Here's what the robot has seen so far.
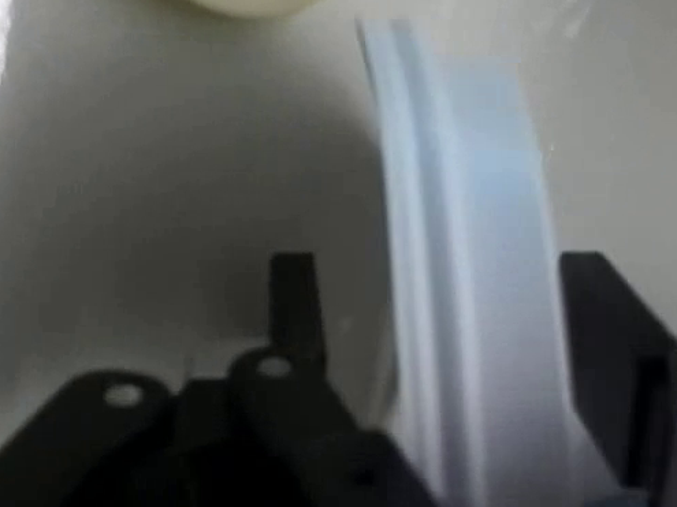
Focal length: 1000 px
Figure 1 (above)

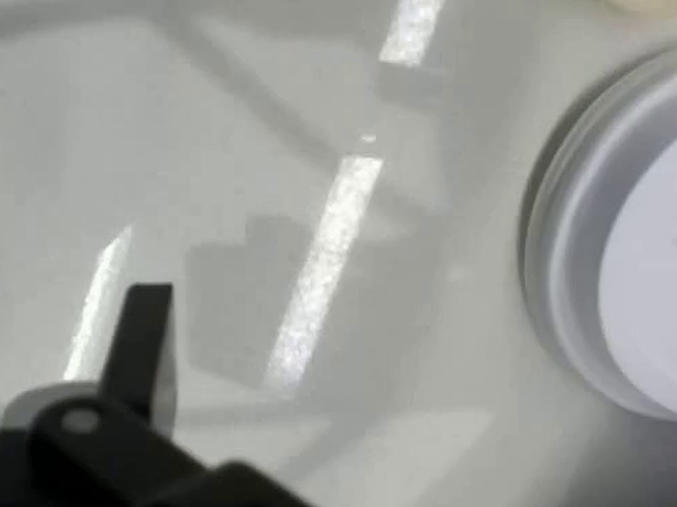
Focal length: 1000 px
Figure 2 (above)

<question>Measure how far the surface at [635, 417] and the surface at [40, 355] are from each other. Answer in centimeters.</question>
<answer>It's about 14.7 cm.</answer>
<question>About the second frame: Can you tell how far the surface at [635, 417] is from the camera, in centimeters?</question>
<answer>About 26.1 cm from the camera.</answer>
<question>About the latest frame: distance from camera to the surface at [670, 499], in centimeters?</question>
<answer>About 27.3 cm from the camera.</answer>
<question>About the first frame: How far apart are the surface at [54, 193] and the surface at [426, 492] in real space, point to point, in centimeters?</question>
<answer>That's roughly 7.7 cm.</answer>
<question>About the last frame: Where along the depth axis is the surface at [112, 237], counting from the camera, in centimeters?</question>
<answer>I'd say 21.1 cm.</answer>
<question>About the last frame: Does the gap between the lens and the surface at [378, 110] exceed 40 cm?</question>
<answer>no</answer>
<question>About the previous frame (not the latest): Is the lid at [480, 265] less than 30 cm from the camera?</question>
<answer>yes</answer>
